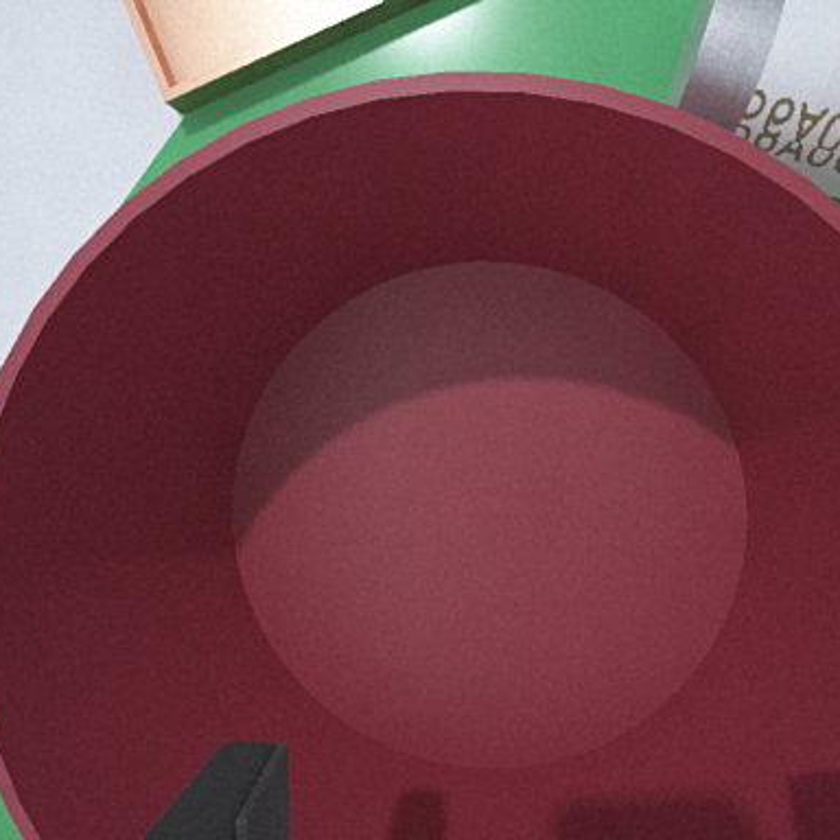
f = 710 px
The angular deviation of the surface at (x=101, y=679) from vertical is 11 deg.
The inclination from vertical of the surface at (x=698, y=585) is 90 deg.
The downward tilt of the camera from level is 81 deg.
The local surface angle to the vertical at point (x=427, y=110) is 8 deg.
